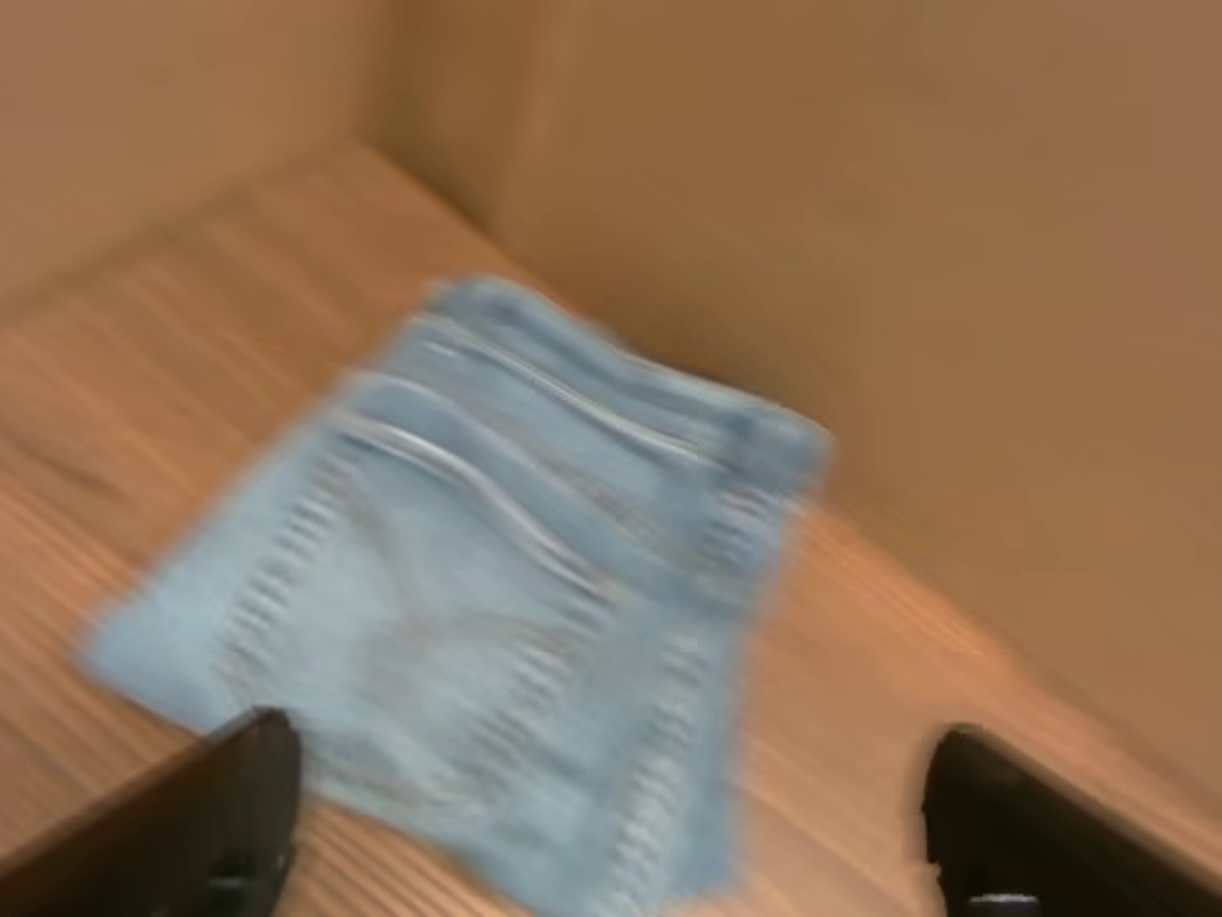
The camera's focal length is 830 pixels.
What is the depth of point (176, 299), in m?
0.42
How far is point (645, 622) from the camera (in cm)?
35.7
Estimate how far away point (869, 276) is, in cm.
38.0
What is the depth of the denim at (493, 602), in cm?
36.4
